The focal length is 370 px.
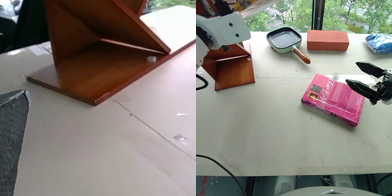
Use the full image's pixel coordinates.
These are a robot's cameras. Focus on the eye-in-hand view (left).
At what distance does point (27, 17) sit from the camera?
91.7 cm

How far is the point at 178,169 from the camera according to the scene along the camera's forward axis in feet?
1.140

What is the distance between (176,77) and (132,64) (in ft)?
0.254

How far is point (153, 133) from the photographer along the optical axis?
40.4 cm

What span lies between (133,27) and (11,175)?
1.520 feet

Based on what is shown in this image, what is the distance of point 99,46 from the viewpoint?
64.1 centimetres

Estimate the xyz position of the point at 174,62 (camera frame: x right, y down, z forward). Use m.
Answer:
(0.119, -0.055, 0.559)

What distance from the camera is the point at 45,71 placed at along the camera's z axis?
0.581 m

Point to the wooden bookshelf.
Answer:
(98, 14)

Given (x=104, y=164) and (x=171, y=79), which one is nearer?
(x=104, y=164)

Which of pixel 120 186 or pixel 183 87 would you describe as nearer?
pixel 120 186

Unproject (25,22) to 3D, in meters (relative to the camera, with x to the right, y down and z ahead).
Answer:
(-0.183, -0.192, 0.927)

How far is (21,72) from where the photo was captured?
0.615 meters

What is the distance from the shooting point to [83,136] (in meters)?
0.424

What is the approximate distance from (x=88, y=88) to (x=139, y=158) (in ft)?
0.542

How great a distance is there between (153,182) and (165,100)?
14.9 cm

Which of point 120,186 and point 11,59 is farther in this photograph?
point 11,59

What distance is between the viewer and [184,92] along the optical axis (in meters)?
0.472
